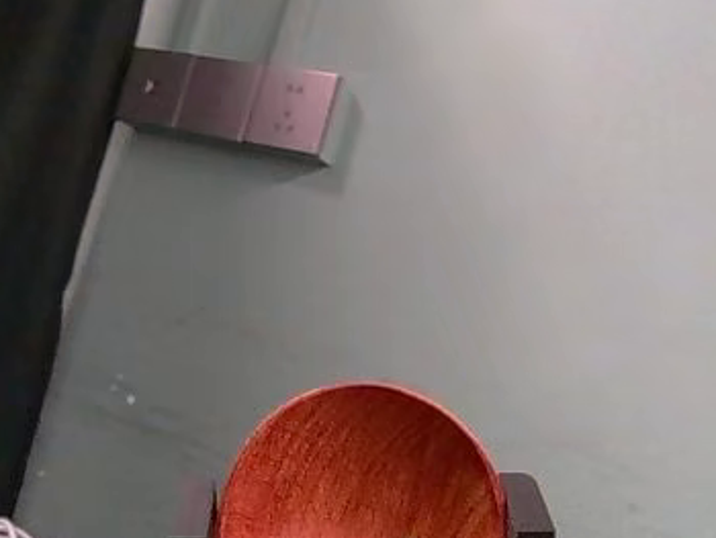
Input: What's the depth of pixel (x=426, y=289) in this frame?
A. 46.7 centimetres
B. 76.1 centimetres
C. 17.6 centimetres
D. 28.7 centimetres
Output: B
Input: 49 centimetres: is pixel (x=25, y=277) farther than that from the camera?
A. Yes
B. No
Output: A
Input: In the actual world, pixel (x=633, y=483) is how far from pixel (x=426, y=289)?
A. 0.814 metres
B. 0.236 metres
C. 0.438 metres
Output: B
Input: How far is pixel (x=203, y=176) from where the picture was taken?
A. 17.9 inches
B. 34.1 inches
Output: B
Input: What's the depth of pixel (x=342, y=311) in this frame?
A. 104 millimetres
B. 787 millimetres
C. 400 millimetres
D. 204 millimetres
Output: B
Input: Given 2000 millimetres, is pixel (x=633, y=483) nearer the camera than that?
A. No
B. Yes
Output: B
